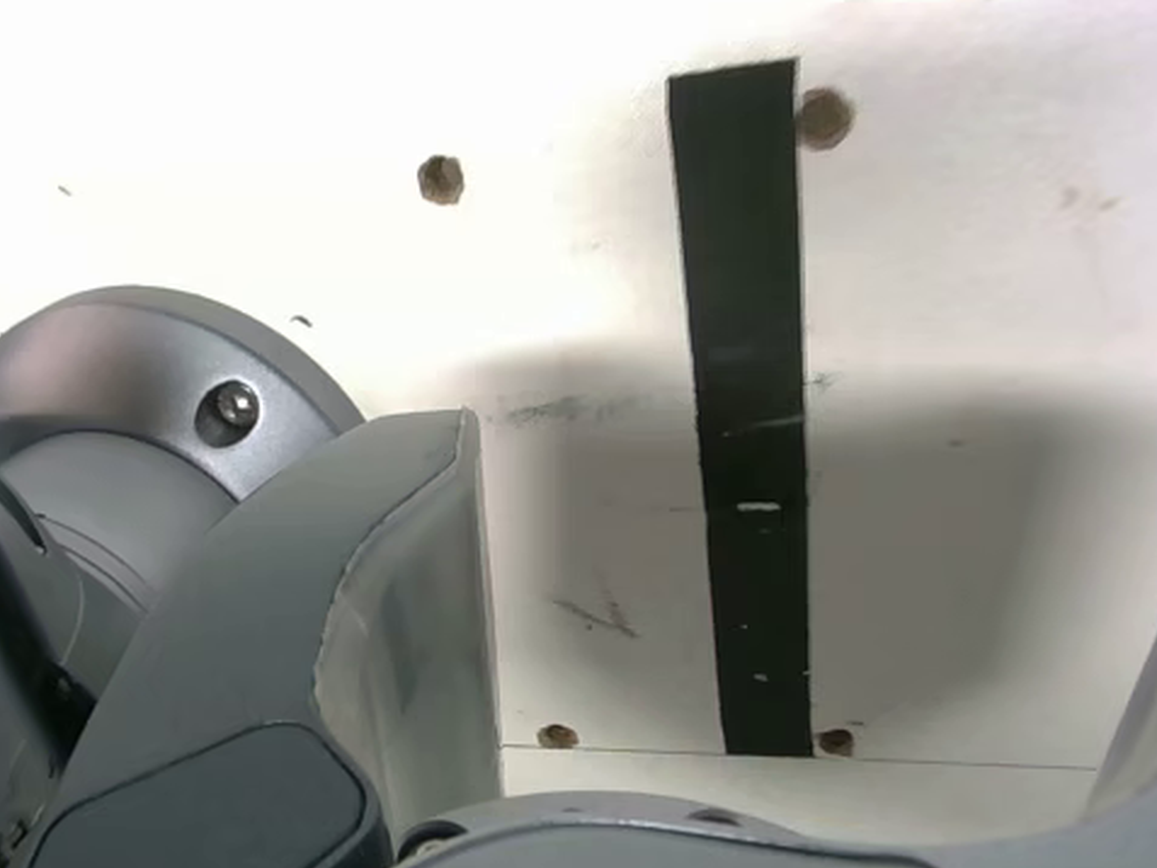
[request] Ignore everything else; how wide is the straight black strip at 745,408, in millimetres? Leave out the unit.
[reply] 19
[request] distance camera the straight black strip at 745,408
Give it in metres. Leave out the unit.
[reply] 0.178
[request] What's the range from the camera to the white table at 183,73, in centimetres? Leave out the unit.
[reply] 16.9
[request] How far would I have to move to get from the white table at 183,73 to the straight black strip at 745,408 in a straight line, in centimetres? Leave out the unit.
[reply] 12.0
